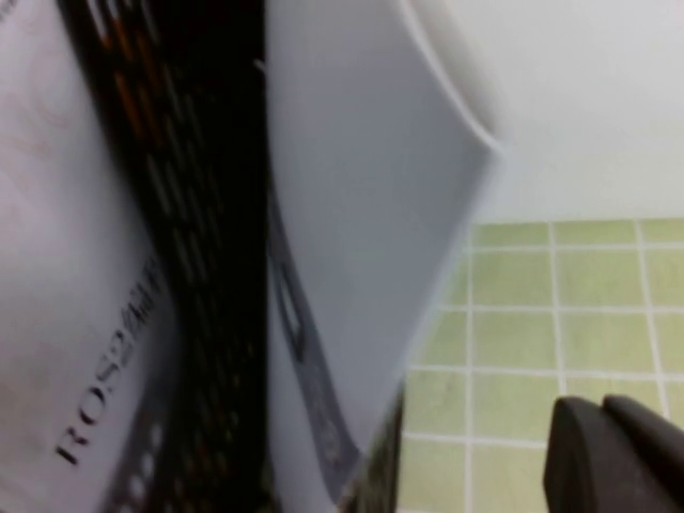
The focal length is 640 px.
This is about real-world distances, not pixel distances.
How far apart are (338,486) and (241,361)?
0.166 meters

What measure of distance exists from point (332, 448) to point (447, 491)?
168 mm

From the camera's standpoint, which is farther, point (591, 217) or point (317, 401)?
point (591, 217)

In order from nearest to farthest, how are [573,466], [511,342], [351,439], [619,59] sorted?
[573,466] → [351,439] → [619,59] → [511,342]

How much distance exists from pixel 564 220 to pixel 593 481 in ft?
1.166

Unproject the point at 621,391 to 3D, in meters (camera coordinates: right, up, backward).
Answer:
(0.153, -0.068, -0.347)

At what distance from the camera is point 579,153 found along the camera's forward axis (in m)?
0.364

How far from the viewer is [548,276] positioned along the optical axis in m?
0.399

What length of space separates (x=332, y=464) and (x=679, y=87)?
0.863ft

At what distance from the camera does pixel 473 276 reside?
411 millimetres

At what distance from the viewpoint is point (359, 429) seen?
0.542 feet

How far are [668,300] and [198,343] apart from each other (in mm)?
262

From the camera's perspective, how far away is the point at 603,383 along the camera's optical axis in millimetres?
352

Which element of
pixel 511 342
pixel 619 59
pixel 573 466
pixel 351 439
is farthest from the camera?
pixel 511 342

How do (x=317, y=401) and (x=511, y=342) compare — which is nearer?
(x=317, y=401)

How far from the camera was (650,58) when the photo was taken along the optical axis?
1.046 ft

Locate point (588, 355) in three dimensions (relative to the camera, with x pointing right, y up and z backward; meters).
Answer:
(0.142, -0.051, -0.363)

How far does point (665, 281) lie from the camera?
1.236 feet

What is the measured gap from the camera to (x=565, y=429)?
0.343 ft

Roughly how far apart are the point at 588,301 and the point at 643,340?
1.45 inches

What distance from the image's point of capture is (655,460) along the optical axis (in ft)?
0.295

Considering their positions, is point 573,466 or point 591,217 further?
point 591,217

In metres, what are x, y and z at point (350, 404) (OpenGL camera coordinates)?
(0.004, -0.037, -0.168)
